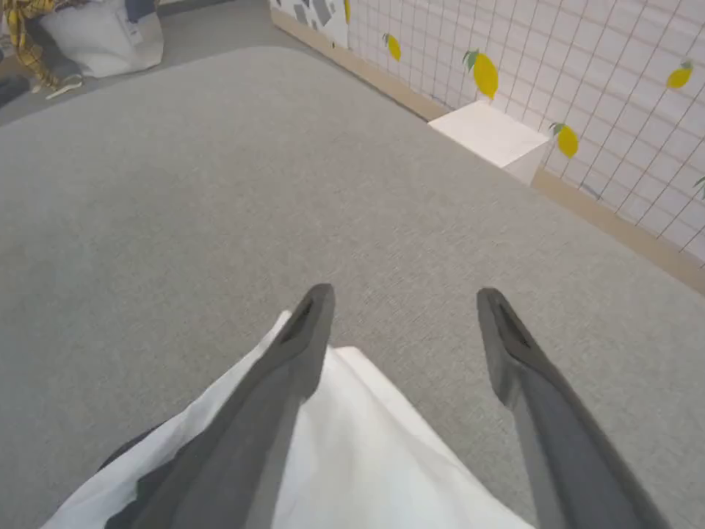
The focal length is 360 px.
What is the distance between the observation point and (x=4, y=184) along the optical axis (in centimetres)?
40.0

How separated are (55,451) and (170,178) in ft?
0.820

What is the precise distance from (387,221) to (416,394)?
0.157m

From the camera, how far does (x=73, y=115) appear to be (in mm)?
475

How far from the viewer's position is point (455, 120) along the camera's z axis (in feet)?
2.826

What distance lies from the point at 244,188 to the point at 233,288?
0.117 metres

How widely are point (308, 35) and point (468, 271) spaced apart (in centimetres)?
148.9

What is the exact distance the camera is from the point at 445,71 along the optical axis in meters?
0.964

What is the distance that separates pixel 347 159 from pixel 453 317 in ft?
0.700

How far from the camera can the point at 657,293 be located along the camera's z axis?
0.283 meters

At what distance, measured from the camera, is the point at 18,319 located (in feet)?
0.969

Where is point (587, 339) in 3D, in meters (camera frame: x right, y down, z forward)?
(0.174, 0.056, 0.250)

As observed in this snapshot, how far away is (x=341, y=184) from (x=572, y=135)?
676 millimetres

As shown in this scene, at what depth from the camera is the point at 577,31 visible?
64.9 cm

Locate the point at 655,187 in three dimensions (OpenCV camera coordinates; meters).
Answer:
(0.615, -0.157, 0.663)

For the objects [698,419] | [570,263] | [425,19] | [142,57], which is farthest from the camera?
[142,57]

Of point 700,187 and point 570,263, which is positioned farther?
point 700,187

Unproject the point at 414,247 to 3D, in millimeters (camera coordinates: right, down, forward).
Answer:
(54, -15, 308)

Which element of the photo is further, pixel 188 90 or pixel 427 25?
pixel 427 25

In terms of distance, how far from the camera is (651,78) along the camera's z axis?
0.582 meters

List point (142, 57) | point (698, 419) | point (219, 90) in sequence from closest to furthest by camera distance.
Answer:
point (698, 419) < point (219, 90) < point (142, 57)

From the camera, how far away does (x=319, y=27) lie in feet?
4.416

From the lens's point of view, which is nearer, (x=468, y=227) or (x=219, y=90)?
(x=468, y=227)
